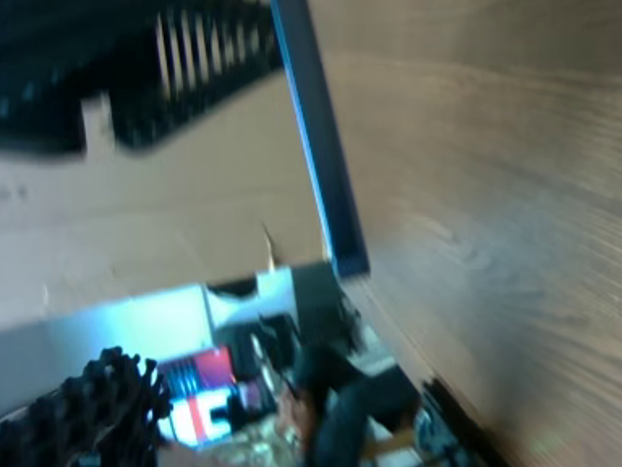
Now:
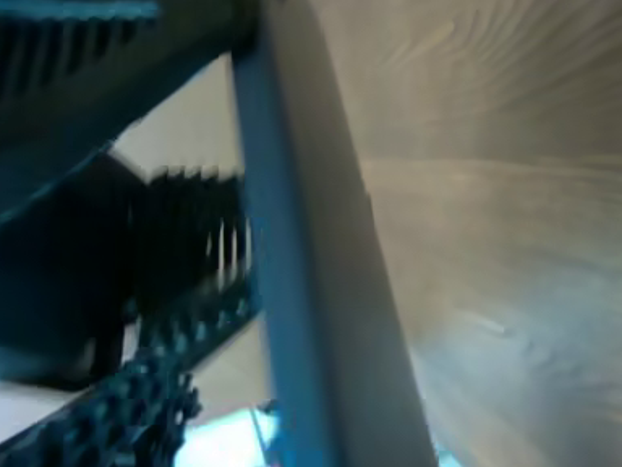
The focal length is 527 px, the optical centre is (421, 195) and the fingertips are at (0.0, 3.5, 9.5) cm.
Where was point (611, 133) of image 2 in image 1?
[584, 48]
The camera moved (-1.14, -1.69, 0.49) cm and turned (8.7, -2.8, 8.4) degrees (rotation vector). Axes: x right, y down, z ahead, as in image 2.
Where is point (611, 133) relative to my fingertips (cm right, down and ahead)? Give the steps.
Match in image 1: (584, 48)
Lens distortion: small
With the camera's turn undone = (584, 48) rotated by (-8.7, 2.8, -8.4) degrees = (589, 106)
Disparity in y = 106 - 133 = -27 px
Pixels from centre = 106 - 195 = -89 px
Depth = (focal length * move down - pixels from centre * move ahead) / disparity = (527 * (-1.69) - (-89) * 0.49) / (-27) = (-890.63 - (-43.61)) / (-27) = -847.02 / (-27) = 31.4 cm
Right of the camera = (x - centre x) * depth / focal length = (611 - 421) * 31.4 / 527 = 11.3 cm
Down from the camera = (y - centre y) * depth / focal length = (133 - 195) * 31.4 / 527 = -3.7 cm
Offset = (right, down, depth) - fingertips = (11.3, -3.7, 31.4) - (0.0, 3.5, 9.5) = (11.3, -7.2, 21.9) cm
Would closing now pinch that exact spot? no
